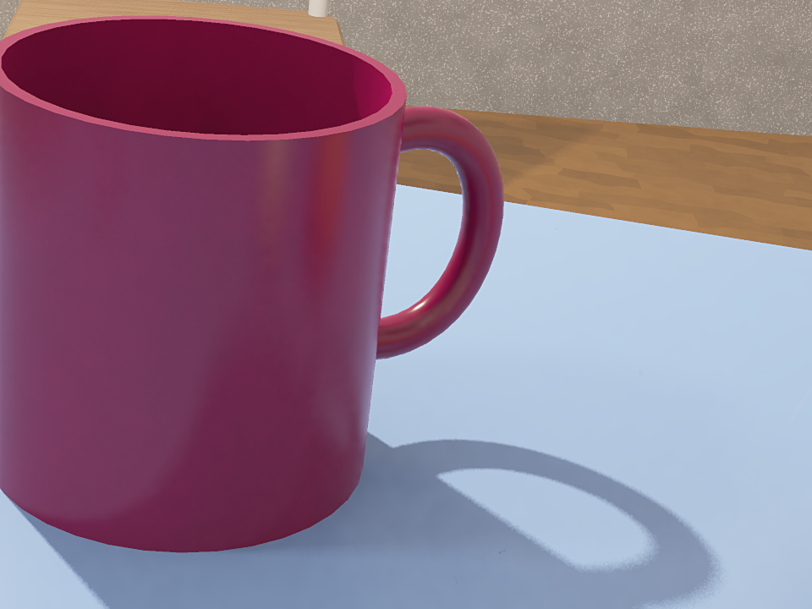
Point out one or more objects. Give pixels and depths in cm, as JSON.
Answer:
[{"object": "mug", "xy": [206, 272], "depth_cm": 28.8}]

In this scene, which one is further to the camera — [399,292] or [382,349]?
[399,292]

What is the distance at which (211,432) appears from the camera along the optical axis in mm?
303

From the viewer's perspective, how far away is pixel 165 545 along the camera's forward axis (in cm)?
31.2

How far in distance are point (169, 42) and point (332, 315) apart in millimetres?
86

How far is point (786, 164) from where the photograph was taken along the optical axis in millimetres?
3315

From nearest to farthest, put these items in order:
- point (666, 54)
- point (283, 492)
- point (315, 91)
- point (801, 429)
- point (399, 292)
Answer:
point (283, 492) → point (315, 91) → point (801, 429) → point (399, 292) → point (666, 54)

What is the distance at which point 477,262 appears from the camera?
1.198 feet

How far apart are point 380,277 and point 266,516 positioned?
0.182ft

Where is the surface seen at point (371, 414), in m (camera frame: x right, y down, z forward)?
(-0.008, 0.027, 0.376)

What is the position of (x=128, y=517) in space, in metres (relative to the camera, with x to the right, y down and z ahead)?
(-0.056, 0.043, 0.310)

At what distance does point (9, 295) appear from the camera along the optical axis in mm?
305

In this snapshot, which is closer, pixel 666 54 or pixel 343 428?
pixel 343 428

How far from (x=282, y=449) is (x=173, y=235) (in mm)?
54

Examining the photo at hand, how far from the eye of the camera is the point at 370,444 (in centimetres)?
36.2

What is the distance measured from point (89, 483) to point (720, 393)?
17.9 centimetres

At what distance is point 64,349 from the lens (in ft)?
0.980

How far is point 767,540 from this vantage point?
34.4 centimetres
